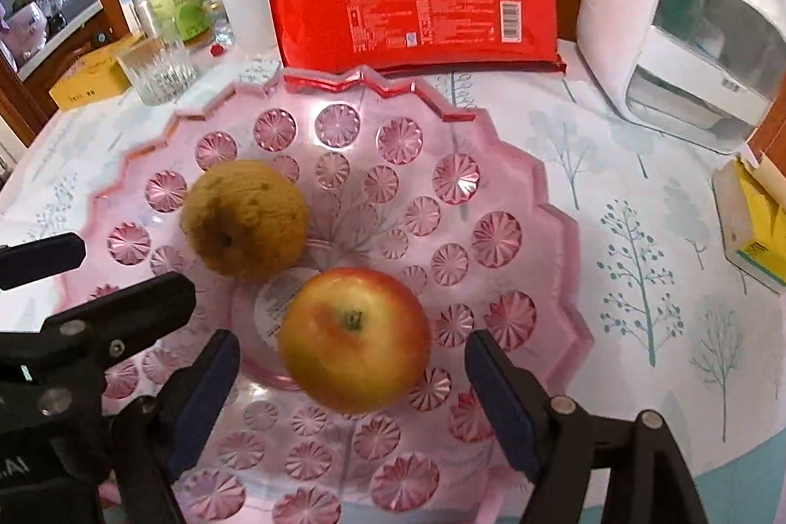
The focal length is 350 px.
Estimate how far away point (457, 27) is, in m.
0.255
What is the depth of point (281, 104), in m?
0.215
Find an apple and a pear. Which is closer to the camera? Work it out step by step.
Apple: at (354, 340), depth ≈ 12.8 cm
Pear: at (243, 219), depth ≈ 16.5 cm
Depths: 12.8 < 16.5
Answer: apple
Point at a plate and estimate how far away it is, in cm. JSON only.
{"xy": [560, 247], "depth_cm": 13.3}
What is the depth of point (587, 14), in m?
0.256
